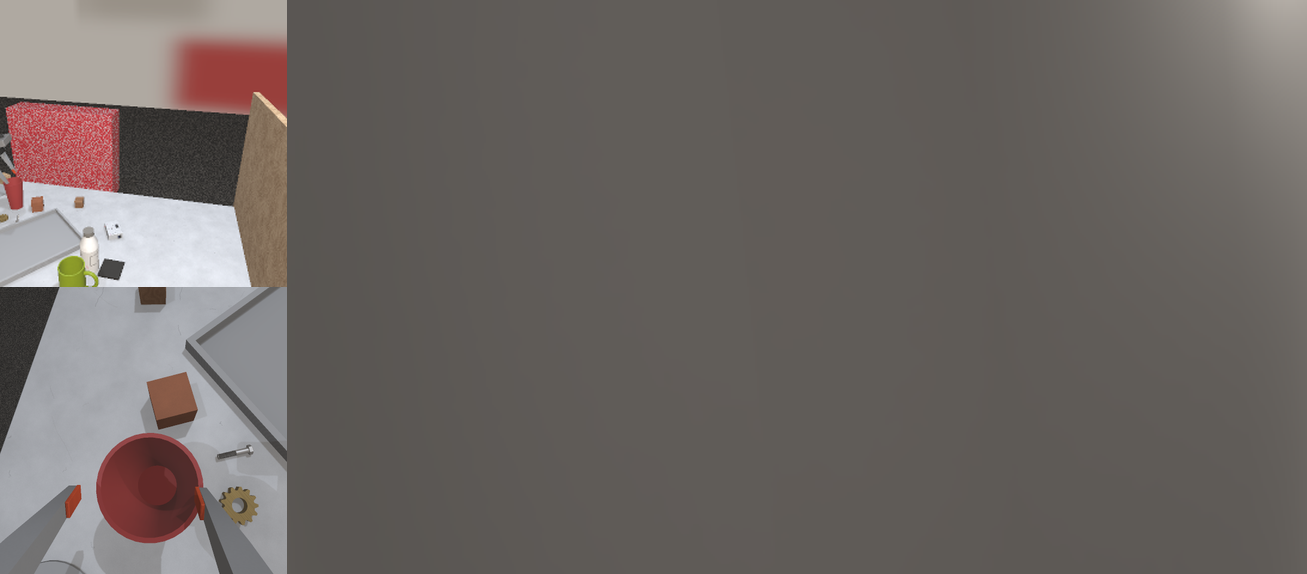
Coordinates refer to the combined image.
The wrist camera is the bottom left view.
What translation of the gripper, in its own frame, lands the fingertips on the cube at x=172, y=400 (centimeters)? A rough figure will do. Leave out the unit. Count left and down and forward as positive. (-3, -4, +11)
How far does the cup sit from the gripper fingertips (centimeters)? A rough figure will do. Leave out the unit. 12
